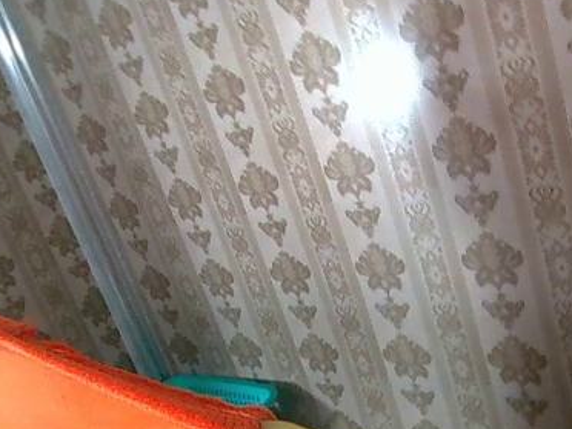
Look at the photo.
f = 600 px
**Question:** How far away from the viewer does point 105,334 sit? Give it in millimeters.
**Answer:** I'd estimate 1032 millimeters.

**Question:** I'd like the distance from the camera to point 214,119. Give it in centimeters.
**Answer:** Maybe 81.1 centimeters.

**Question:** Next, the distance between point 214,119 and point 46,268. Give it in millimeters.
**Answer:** It's about 392 millimeters.

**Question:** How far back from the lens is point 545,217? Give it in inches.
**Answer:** Close to 25.3 inches.

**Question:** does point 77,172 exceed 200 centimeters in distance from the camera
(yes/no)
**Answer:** no

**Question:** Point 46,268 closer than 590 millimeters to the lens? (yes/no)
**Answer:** no

